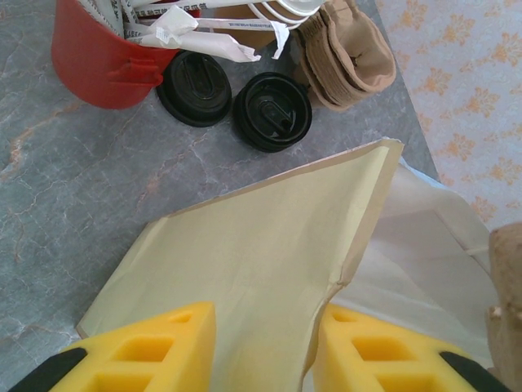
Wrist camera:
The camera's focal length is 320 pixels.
<question>Is moving the gripper left a move toward the brown cup carrier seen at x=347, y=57?
[1] Yes
[2] No</question>
<answer>2</answer>
<question>To bring the brown cup carrier over to the paper bag seen at x=276, y=290, does the robot need to move it down or up in the image?
[1] down
[2] up</question>
<answer>1</answer>
<question>In camera depth, does carrying the paper bag seen at x=276, y=290 to the brown cup carrier take it farther from the lens or closer to the lens?
[1] farther
[2] closer</question>
<answer>1</answer>
